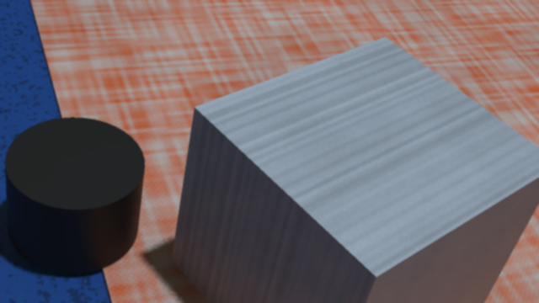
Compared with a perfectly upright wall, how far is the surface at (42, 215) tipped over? Approximately 0 deg
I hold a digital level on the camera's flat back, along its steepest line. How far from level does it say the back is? Approximately 50 deg
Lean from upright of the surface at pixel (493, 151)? Approximately 90 deg
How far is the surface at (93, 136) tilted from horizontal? Approximately 0 deg
